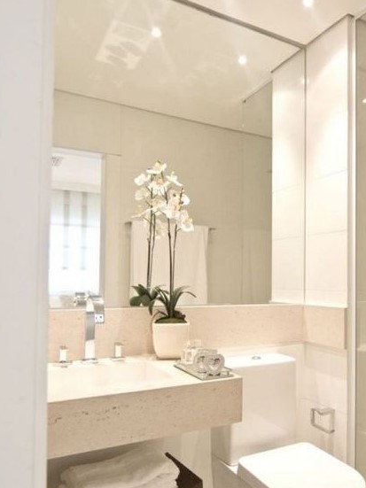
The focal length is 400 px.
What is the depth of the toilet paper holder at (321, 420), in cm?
200.6
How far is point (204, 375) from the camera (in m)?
1.390
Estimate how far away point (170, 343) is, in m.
1.633
